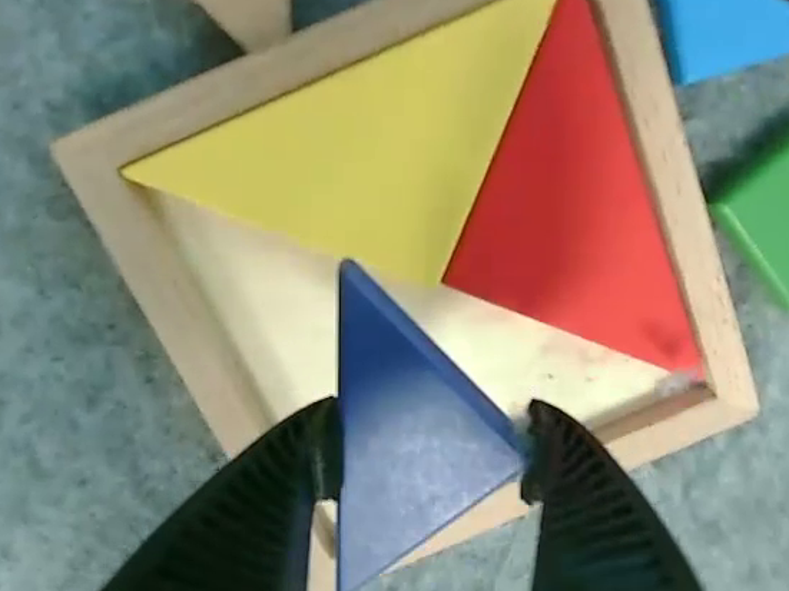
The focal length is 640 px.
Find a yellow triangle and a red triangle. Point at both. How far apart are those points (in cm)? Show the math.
Yellow triangle: at (362, 163), depth ≈ 13.2 cm
Red triangle: at (560, 248), depth ≈ 14.3 cm
Offset in the image plane ≈ 4.6 cm
Depth offset = 14.3 − 13.2 = 1.1 cm
Straight-line distance = √(offset in the image plane² + depth offset²) = √(4.6² + 1.1²) = 4.7 cm
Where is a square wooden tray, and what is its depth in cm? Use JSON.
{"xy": [225, 292], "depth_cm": 14.5}
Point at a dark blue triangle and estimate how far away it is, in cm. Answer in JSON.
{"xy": [433, 448], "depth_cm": 11.5}
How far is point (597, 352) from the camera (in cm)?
15.6
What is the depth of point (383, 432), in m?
0.116
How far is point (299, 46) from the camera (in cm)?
12.6
